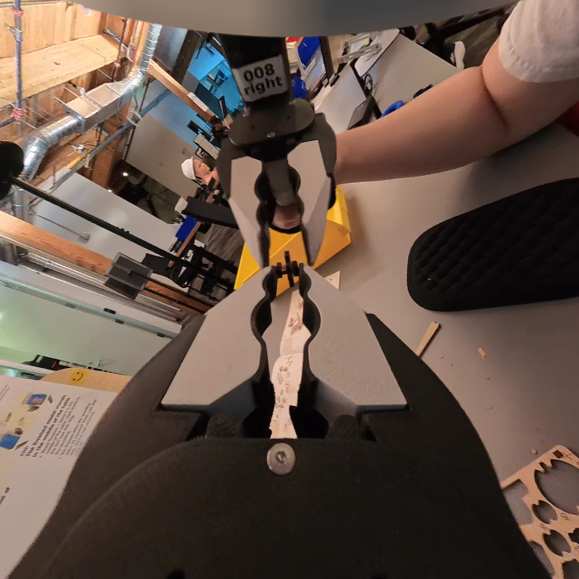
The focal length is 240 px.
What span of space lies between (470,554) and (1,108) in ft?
16.113

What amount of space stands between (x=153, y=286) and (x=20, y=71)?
2.631 metres

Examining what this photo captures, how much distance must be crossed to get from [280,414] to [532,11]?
21.46 inches

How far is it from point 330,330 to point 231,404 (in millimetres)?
40

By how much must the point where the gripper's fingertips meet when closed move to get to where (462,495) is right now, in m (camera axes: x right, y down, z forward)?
(0.035, 0.055, -0.105)

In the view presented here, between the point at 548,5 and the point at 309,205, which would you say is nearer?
the point at 309,205

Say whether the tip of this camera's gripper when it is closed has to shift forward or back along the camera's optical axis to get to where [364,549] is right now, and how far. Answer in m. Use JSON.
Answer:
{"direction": "back", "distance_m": 0.113}

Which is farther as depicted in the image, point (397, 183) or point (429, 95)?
point (397, 183)

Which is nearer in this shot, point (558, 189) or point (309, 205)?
point (309, 205)

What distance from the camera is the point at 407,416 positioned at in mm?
62

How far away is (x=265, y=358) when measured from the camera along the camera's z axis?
3.04 inches

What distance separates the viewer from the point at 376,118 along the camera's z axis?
0.713 m

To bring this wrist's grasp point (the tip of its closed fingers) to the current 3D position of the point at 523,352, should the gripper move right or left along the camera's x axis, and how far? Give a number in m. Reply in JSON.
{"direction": "right", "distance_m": 0.210}

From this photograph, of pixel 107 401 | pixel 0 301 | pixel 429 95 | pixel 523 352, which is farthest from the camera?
pixel 0 301

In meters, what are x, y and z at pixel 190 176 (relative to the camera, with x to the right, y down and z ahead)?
(-1.266, -1.435, 3.095)

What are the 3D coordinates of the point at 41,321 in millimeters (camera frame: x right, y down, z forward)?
(-3438, 440, 3363)

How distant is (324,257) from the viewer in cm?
51.2

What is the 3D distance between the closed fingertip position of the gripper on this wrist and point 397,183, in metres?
0.415

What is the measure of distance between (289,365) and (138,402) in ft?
1.309

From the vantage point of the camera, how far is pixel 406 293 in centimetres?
33.7

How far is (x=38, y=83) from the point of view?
123.89 inches

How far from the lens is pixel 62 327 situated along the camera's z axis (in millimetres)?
3484

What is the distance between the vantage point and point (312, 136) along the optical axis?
0.188 meters

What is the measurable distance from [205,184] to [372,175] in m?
3.358

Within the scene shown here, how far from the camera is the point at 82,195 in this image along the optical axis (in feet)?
15.658

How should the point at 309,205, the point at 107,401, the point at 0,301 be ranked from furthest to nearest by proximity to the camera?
the point at 0,301, the point at 107,401, the point at 309,205

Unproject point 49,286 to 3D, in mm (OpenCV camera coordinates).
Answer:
(-3245, -35, 3290)
